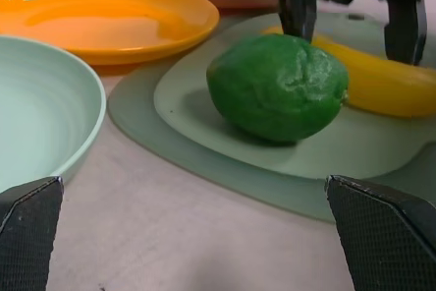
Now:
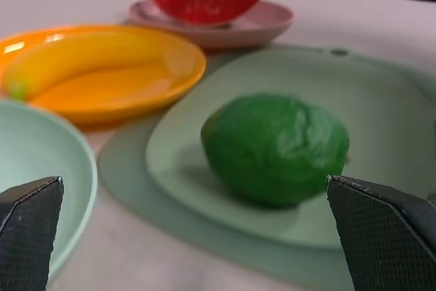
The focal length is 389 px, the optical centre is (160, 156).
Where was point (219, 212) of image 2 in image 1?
[219, 145]
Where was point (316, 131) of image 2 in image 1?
[316, 67]
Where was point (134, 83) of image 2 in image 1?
[148, 34]
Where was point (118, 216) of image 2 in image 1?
[124, 144]
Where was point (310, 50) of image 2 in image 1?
[327, 14]
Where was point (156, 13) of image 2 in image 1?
out of view
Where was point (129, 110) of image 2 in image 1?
[141, 55]
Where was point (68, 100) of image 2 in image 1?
[83, 46]
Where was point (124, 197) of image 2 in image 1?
[131, 128]
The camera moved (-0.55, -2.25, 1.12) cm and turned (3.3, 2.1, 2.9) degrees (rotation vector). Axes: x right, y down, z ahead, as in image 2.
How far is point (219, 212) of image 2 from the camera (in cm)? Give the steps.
Same point in image 1: (219, 145)
Lens distortion: small
With the camera's turn undone = (219, 145) rotated by (-3.3, -2.1, -2.9) degrees = (204, 165)
Disparity in y = 165 − 212 = -47 px
Pixels from centre = 165 − 156 = 9 px
Depth = (focal length × move down − pixels from centre × move ahead) / disparity = (389 × (-2.25) − 9 × 1.12) / (-47) = (-875.25 − 10.08) / (-47) = -885.33 / (-47) = 18.8 cm
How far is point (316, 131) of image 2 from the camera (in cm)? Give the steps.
Same point in image 1: (316, 67)
Lens distortion: small
With the camera's turn undone = (316, 67) rotated by (-3.3, -2.1, -2.9) degrees = (294, 84)
Disparity in y = 84 − 131 = -47 px
Pixels from centre = 84 − 156 = -72 px
Depth = (focal length × move down − pixels from centre × move ahead) / disparity = (389 × (-2.25) − (-72) × 1.12) / (-47) = (-875.25 − (-80.64)) / (-47) = -794.61 / (-47) = 16.9 cm
